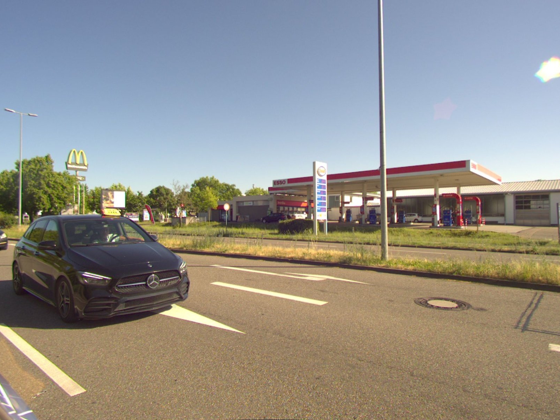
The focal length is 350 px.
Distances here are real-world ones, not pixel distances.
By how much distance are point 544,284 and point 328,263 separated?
4818 millimetres

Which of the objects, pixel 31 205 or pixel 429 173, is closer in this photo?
pixel 429 173

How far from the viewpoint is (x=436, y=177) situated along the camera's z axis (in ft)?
117

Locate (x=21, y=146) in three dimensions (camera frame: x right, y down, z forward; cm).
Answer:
(-2212, -529, 2946)

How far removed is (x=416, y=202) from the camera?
56.7m

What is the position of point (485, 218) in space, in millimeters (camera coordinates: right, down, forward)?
(29360, 1174, 50354)

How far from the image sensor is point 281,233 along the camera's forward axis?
33.2 m

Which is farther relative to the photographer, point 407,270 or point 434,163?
point 434,163

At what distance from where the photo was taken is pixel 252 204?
189ft

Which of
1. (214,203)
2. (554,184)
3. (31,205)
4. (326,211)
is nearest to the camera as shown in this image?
(326,211)

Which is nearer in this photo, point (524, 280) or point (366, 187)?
point (524, 280)

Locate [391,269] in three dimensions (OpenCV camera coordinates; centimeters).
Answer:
(278, 145, 880)

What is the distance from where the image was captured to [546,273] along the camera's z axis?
7103 mm

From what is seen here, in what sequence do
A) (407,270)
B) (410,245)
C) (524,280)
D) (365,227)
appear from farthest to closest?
1. (365,227)
2. (410,245)
3. (407,270)
4. (524,280)

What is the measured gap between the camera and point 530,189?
4850cm

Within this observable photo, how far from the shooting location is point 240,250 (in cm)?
1263

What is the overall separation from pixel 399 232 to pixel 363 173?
8.36 m

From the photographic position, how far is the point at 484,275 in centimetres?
766

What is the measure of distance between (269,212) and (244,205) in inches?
272

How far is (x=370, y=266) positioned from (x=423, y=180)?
30851 mm

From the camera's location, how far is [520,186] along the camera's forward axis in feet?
169

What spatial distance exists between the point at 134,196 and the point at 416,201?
5156cm

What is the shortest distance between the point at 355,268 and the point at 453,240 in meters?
17.1
